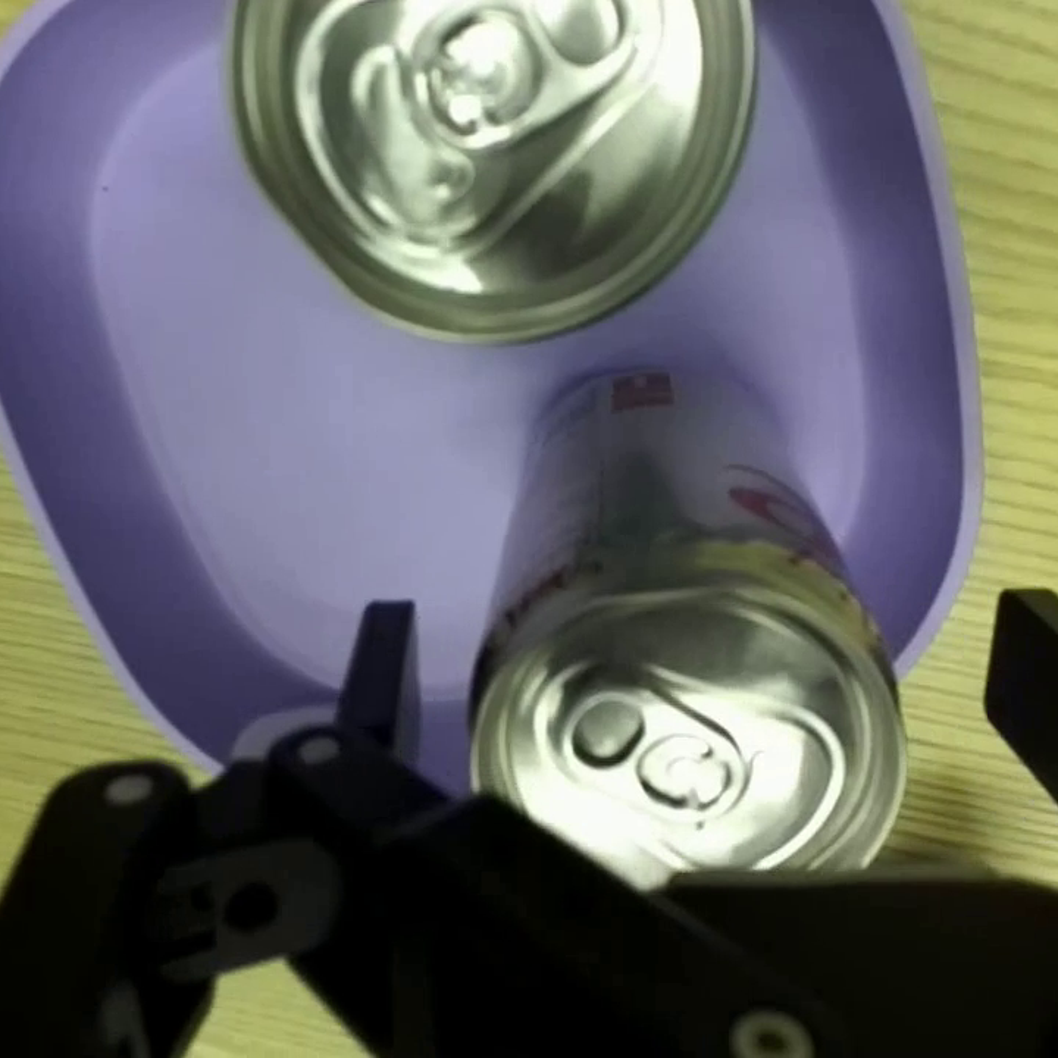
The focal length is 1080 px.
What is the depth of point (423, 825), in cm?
9.6
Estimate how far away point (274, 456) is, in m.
0.239
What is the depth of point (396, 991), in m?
0.099
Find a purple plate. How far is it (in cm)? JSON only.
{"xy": [262, 445], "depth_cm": 23.9}
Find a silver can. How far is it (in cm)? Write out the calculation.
Pixel: (686, 692)
Endpoints: (484, 645), (863, 609)
Size in the image = √((863 - 484)² + (645 - 609)²) = 381 px
True size ≈ 4.8 cm
Distance from the camera = focal length × true size / size in the image = 1080 × 4.8 / 381 = 13.6 cm
